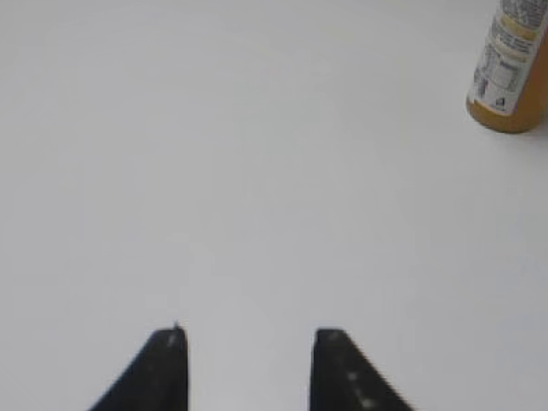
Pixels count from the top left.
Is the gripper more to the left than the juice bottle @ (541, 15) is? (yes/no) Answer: Yes.
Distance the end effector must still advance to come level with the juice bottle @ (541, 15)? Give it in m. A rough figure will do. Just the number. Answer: 0.32
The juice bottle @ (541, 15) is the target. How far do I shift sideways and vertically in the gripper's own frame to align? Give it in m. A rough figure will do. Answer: right by 0.18 / up by 0.04
